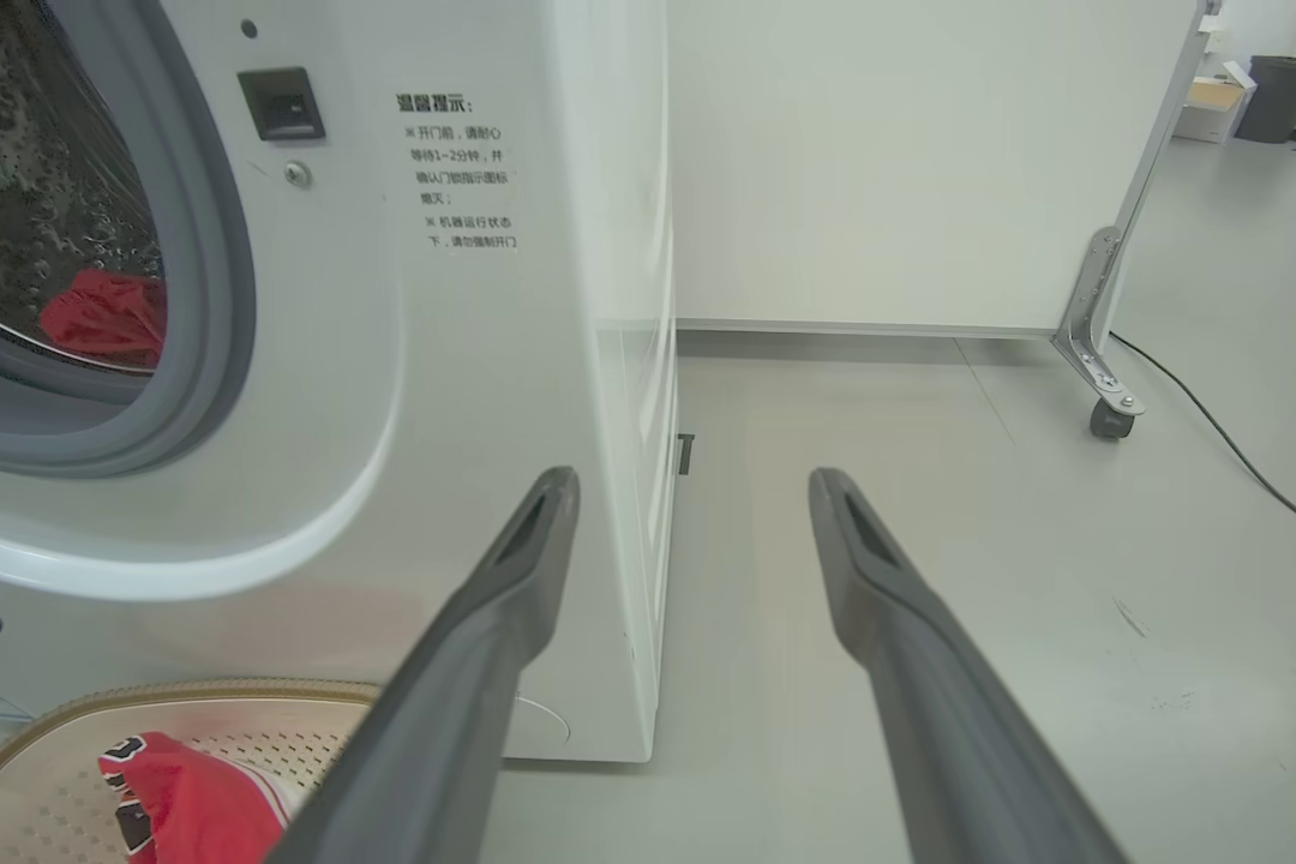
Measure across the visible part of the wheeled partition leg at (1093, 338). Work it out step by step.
Physical size ≈ 23.6 cm
Edge pixels: (1083, 261), (1106, 438)
Apparent size = sqrt((1106 - 1083)^2 + (438 - 261)^2) = 178 px
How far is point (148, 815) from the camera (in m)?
0.330
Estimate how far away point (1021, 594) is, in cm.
55.7
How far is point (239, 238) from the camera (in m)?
0.203
